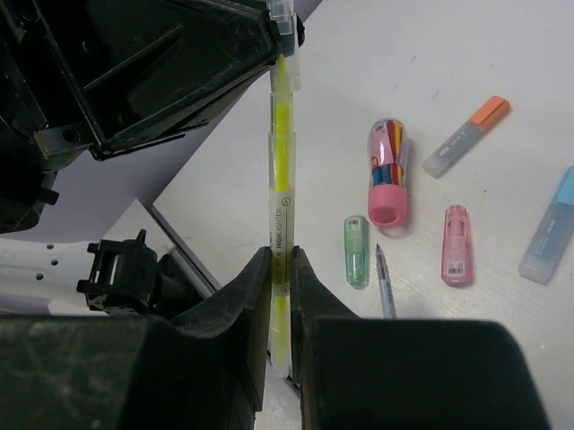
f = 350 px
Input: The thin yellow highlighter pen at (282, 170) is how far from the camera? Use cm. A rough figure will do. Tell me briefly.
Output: Roughly 13 centimeters.
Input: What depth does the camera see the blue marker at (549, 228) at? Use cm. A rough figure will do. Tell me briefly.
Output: 31 centimeters, roughly.
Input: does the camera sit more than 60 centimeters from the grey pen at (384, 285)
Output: No.
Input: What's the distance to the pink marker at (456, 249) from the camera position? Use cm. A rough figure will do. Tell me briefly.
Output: 34 centimeters.
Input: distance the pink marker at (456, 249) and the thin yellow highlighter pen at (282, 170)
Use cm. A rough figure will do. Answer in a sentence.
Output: I'd say 27 centimeters.
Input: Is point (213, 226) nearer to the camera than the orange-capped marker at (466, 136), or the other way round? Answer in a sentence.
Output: The orange-capped marker at (466, 136) is the nearer one.
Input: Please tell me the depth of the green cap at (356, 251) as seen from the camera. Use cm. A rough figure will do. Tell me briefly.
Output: About 40 centimeters from the camera.
